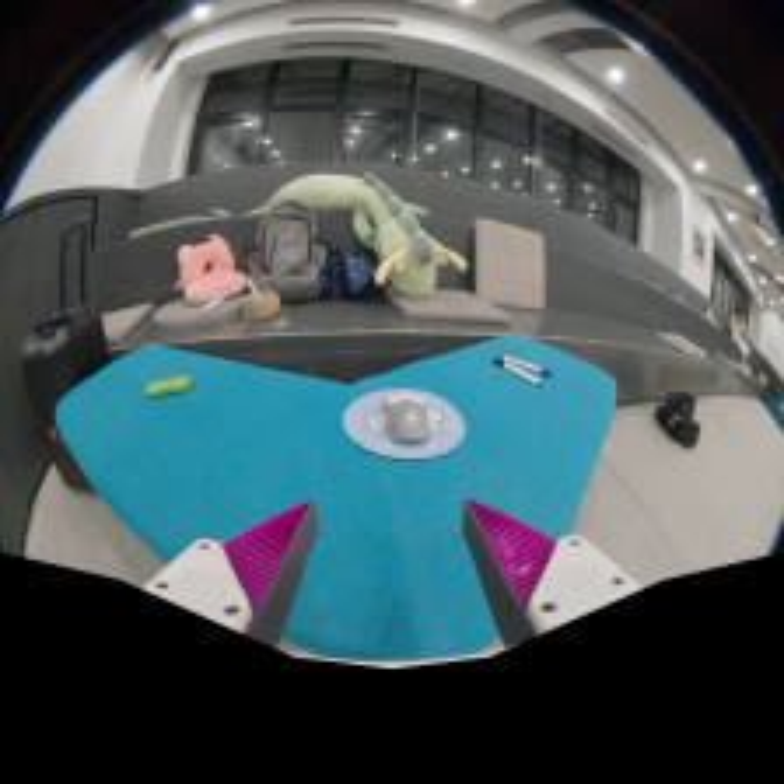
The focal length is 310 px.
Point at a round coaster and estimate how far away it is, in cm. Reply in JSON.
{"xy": [362, 421], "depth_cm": 49.5}
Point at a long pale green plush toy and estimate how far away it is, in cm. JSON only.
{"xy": [390, 225], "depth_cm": 112.6}
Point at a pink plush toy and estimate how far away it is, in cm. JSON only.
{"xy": [208, 271], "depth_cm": 110.7}
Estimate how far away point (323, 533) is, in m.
0.305
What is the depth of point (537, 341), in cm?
106.6
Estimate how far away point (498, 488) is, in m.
0.385
